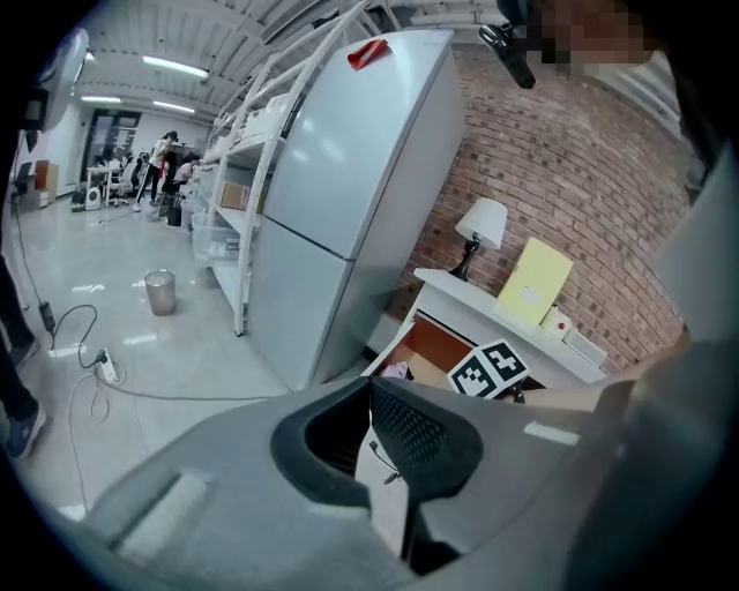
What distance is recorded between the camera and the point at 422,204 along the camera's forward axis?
657 mm

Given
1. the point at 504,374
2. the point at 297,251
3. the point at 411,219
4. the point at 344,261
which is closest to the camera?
the point at 504,374

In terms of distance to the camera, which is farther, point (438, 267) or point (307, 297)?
point (438, 267)

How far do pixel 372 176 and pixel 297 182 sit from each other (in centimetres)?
28.7

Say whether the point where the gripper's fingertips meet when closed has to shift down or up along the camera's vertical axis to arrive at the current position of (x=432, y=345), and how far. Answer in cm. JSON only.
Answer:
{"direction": "down", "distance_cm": 8.9}

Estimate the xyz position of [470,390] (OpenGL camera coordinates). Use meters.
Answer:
(0.134, -0.127, -0.192)

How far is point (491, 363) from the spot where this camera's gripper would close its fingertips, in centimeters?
16.9

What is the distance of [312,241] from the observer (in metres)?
0.493

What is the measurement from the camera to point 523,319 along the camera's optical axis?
1.835 ft

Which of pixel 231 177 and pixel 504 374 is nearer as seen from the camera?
pixel 504 374

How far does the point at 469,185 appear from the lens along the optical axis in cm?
73.2

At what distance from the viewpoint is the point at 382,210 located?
1.485ft

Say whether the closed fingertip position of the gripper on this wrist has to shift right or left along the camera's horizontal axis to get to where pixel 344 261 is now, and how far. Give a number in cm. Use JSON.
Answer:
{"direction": "left", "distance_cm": 7.0}

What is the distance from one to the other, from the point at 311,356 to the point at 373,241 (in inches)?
17.11

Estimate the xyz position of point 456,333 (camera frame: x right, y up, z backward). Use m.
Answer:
(0.212, -0.095, -0.388)

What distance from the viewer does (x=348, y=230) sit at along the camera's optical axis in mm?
423

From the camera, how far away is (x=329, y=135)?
0.410 m

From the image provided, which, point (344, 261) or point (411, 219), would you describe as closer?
point (344, 261)

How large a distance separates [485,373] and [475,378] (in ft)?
0.053

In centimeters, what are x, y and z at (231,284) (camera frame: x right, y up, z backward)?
(-84.9, 5.7, -91.9)

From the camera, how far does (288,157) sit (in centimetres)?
51.2

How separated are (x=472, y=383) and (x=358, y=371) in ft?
2.965

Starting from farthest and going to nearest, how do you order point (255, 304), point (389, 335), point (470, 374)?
point (389, 335)
point (255, 304)
point (470, 374)

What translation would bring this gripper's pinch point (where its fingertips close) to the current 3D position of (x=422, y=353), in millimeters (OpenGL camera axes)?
(148, -123, -372)

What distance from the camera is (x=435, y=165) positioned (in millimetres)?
573

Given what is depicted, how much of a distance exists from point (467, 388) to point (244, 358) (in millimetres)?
947

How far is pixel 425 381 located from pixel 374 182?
0.520 m
